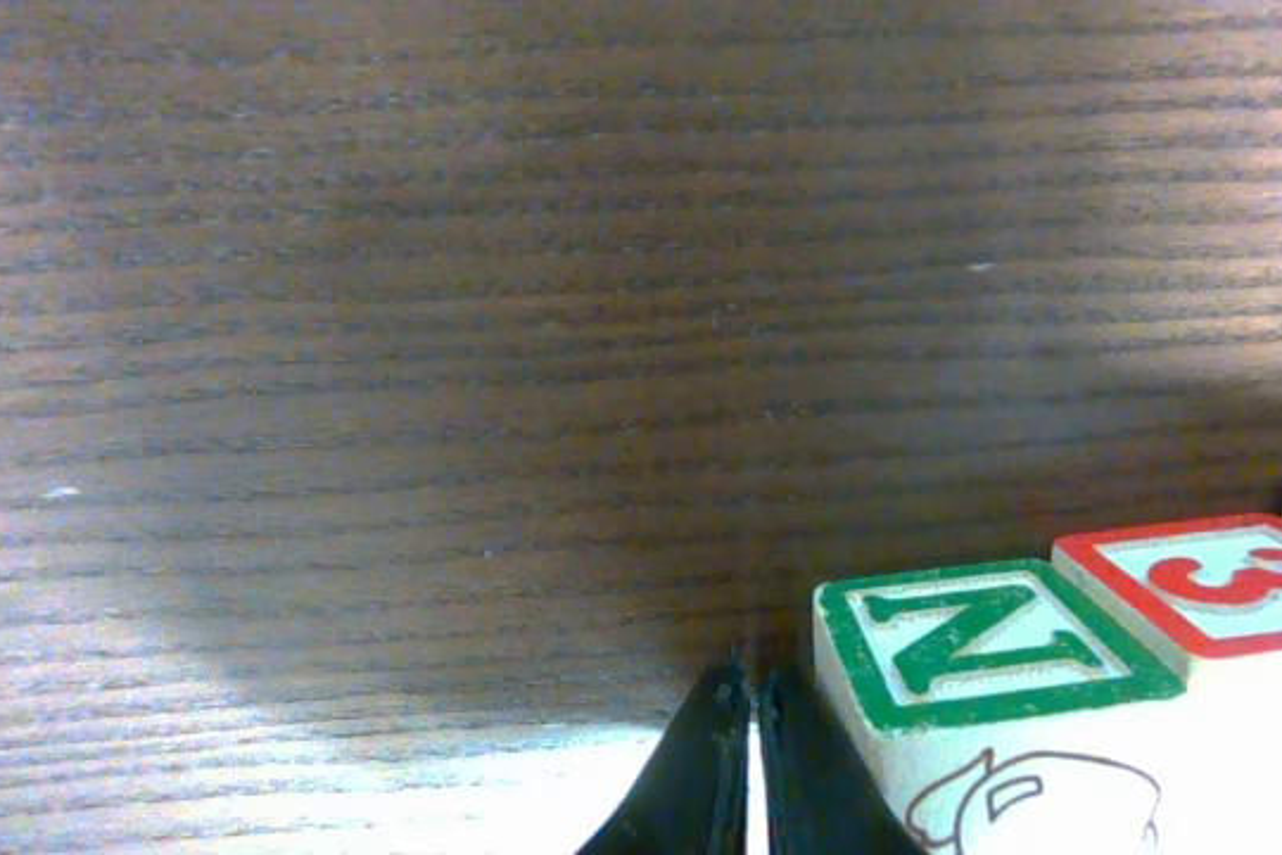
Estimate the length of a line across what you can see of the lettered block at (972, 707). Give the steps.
Physical span: about 3.1 cm
Endpoints: (835, 709), (1167, 705)
Span in the image = sqrt((1167 - 835)^2 + (709 - 705)^2) = 332 px
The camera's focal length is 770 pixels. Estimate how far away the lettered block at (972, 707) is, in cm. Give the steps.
Distance = focal length * physical span / span in the image = 770 * 3.1 / 332 = 7.2 cm
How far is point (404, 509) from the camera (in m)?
0.085
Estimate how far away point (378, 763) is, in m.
0.093
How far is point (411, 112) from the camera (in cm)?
7.5
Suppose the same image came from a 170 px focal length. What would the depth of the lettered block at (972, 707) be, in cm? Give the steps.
Distance = focal length * physical span / span in the image = 170 * 3.1 / 332 = 1.6 cm
